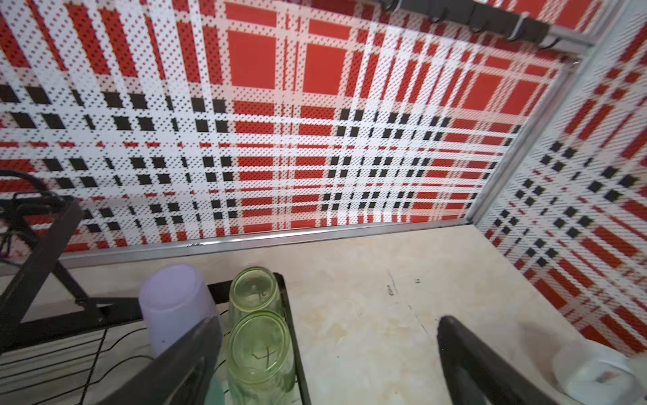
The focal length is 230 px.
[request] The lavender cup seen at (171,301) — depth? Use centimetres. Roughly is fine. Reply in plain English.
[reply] The lavender cup seen at (171,301) has a depth from the camera of 25 centimetres.
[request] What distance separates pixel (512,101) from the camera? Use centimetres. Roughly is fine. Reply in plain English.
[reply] Pixel (512,101) is at a depth of 53 centimetres.
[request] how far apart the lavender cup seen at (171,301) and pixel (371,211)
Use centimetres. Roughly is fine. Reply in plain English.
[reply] distance from the lavender cup seen at (171,301) to pixel (371,211) is roughly 51 centimetres
